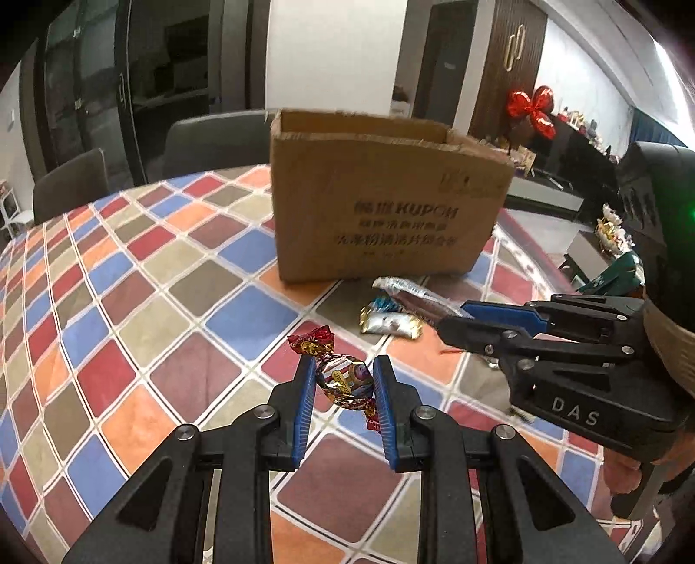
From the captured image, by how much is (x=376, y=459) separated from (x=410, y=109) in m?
3.619

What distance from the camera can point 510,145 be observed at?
1887 mm

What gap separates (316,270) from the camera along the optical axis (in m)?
0.263

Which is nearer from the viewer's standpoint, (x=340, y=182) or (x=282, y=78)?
(x=340, y=182)

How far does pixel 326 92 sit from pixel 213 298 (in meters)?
1.146

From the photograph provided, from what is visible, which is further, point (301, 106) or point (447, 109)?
point (447, 109)

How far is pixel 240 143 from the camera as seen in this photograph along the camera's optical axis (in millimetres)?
502

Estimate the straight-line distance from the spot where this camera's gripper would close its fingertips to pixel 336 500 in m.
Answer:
0.109

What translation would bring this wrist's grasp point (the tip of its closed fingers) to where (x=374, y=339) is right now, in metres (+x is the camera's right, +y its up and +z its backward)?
(0.028, -0.006, -0.109)

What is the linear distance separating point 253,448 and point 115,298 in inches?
12.01

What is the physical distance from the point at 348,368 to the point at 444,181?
18.1cm

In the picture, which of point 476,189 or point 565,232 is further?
point 565,232

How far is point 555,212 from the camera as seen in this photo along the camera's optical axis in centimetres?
227.4

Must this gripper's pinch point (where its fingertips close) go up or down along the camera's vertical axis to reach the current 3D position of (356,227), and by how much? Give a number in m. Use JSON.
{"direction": "up", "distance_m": 0.095}

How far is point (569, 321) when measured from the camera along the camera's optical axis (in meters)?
0.112

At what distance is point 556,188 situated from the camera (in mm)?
2020

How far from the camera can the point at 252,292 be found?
26.2 centimetres

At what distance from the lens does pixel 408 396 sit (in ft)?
0.298

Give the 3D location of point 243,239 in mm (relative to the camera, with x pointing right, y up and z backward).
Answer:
(-128, 71, -318)

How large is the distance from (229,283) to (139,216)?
0.275 m

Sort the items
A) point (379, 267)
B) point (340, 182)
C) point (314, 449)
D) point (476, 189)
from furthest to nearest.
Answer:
1. point (379, 267)
2. point (476, 189)
3. point (340, 182)
4. point (314, 449)

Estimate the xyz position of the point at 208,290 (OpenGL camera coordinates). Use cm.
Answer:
(-14.3, 0.5, -25.8)

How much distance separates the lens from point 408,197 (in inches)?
8.43

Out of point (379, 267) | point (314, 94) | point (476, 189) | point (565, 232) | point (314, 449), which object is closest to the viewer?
point (314, 449)

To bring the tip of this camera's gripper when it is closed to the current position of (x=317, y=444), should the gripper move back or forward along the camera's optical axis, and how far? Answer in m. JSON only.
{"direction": "forward", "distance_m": 0.042}

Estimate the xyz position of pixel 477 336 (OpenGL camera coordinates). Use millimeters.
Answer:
(68, -21, -124)

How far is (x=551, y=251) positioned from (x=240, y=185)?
2.416 meters
